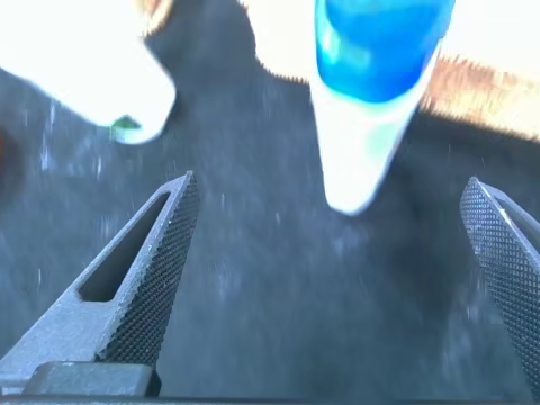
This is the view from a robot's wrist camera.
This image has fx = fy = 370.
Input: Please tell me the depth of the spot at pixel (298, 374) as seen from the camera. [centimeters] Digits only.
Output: 21.8
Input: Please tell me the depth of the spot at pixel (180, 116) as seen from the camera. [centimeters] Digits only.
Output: 27.2
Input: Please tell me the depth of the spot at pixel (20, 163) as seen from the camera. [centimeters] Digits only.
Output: 28.7
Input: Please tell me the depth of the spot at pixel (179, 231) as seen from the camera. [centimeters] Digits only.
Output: 11.3
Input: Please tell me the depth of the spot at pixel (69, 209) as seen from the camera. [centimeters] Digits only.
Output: 27.2
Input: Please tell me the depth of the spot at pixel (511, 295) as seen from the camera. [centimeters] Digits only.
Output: 9.2
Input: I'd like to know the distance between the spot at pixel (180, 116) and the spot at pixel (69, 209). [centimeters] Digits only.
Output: 10.3
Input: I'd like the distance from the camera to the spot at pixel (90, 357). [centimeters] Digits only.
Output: 6.9
